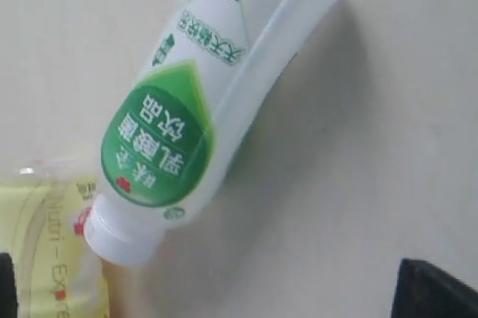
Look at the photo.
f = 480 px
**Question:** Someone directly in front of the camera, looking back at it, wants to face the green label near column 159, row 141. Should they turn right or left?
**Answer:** Right

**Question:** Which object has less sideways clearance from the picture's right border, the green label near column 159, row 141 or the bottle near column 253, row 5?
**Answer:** The bottle

